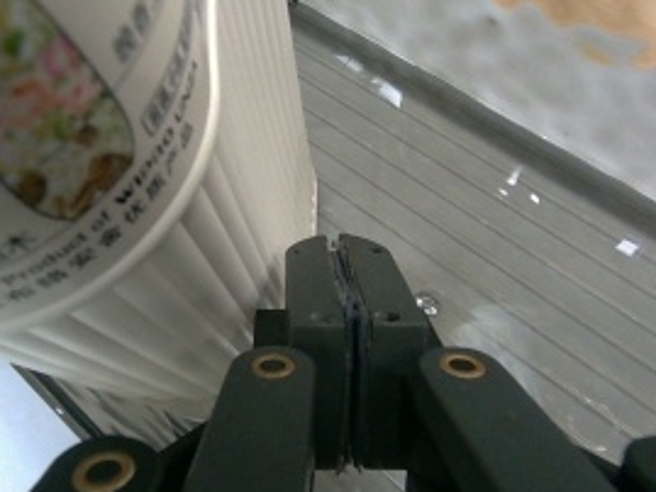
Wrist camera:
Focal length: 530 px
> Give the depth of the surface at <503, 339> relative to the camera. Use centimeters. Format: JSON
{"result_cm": 16.2}
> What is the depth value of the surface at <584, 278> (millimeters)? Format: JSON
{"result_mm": 169}
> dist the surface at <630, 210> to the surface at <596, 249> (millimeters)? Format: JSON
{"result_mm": 18}
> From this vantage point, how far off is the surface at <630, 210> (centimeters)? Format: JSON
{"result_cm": 17.7}
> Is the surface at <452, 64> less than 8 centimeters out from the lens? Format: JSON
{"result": false}
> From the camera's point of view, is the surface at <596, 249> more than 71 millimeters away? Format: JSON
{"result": true}
